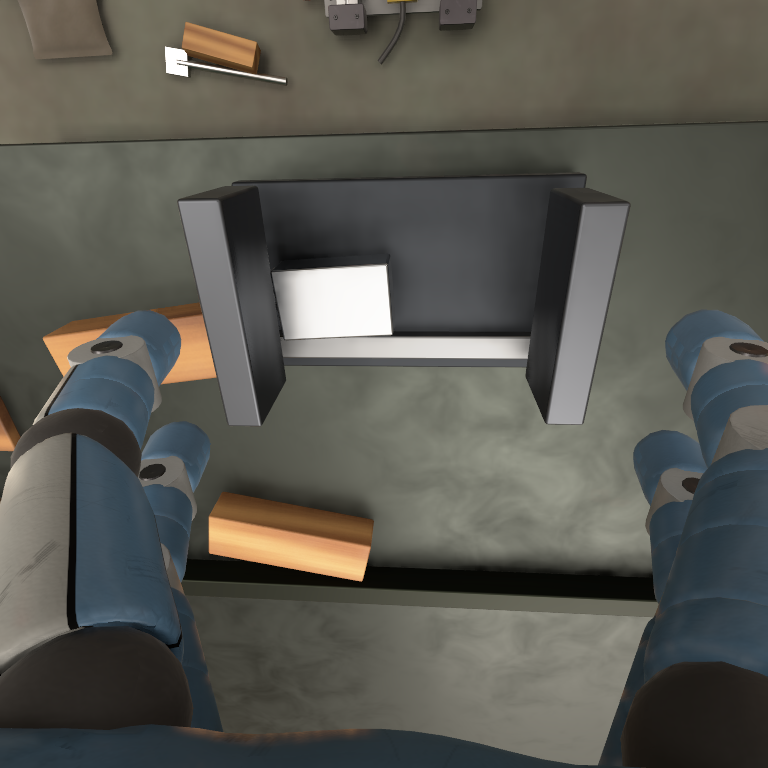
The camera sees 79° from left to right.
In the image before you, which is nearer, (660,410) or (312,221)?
(312,221)

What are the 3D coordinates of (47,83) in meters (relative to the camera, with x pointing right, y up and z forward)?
(-0.765, 0.683, 1.048)

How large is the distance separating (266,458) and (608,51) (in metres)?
1.079

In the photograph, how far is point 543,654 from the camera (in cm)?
53.4

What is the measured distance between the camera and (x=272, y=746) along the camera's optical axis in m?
0.035

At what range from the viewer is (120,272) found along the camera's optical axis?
34.8cm

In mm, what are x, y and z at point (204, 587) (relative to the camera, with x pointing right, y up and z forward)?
(-185, -210, 476)

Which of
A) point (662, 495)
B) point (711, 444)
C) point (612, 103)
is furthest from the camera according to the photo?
point (612, 103)

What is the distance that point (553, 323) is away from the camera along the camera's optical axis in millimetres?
249

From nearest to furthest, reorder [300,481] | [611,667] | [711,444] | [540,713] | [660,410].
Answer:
[711,444] → [660,410] → [300,481] → [611,667] → [540,713]

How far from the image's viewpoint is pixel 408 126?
3.407 ft

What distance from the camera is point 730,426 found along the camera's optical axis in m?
0.072

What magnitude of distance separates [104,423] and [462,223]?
0.259 meters

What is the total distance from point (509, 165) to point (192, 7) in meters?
1.046

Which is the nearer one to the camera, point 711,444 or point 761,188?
point 711,444

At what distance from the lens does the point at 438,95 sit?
3.301 ft

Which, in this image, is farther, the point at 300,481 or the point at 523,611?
the point at 523,611

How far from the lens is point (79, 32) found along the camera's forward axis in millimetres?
976

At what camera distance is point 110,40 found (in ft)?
3.282

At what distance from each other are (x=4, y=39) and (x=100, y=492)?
4.792ft

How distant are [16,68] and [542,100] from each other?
1175 mm

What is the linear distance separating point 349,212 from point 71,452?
0.845 ft

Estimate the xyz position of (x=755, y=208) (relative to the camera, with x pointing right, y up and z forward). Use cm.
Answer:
(23.9, 11.3, 29.6)
